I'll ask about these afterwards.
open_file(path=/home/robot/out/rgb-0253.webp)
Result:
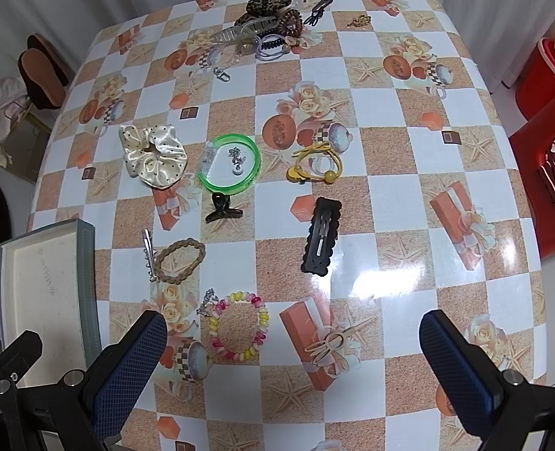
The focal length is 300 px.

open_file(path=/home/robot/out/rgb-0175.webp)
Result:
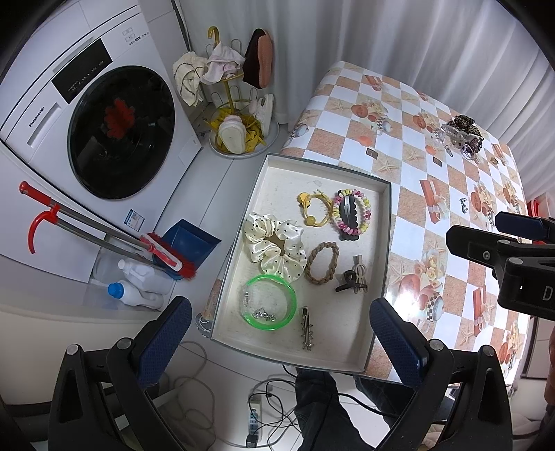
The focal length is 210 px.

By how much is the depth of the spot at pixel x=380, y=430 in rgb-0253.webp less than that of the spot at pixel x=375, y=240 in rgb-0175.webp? 6.5 centimeters
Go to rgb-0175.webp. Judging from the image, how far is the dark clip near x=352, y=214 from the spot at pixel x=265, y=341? 23.0 centimeters
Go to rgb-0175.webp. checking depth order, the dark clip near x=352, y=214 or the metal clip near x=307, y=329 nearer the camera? The metal clip
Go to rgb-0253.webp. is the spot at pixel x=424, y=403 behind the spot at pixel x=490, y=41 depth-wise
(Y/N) N
